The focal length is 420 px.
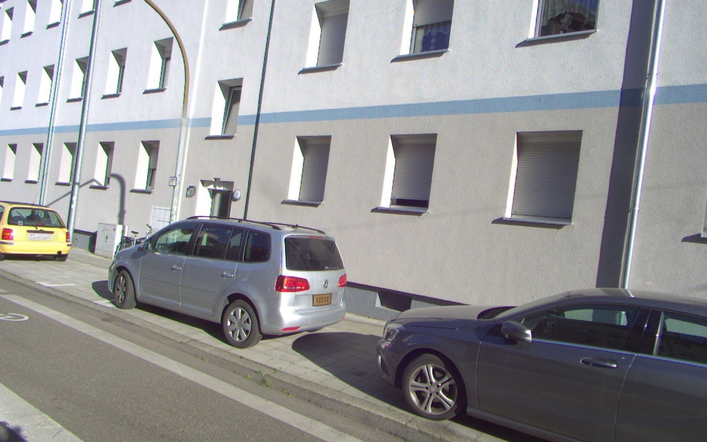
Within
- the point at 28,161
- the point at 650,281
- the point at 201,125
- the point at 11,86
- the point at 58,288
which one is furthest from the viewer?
the point at 11,86

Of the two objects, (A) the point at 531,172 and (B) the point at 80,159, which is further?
(B) the point at 80,159

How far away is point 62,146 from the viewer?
16.5 m

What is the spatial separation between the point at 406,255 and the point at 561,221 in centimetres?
281

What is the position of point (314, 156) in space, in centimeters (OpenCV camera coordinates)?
(-93, -148, 1023)

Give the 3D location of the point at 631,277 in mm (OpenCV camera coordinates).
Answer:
(4130, 808, 6077)

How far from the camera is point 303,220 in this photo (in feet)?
31.8

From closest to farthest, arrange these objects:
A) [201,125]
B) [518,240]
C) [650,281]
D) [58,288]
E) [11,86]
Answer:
1. [650,281]
2. [518,240]
3. [58,288]
4. [201,125]
5. [11,86]

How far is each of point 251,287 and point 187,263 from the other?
4.12 feet

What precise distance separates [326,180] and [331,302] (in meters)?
4.02

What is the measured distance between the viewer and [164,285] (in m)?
6.40

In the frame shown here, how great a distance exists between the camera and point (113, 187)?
14271 mm

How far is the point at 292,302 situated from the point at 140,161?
34.7ft

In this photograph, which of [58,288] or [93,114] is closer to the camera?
[58,288]

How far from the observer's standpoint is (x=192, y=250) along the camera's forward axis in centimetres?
634

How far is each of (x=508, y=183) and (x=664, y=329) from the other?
4.49 meters

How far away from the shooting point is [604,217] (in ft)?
21.1

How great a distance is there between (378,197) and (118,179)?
9.86m

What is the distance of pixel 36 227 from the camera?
34.5 feet

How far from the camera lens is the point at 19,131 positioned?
1874 centimetres

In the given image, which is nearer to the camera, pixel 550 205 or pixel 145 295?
pixel 145 295

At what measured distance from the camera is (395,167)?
29.4 ft

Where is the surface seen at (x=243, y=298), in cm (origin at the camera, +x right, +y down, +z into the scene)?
(-154, 105, 592)
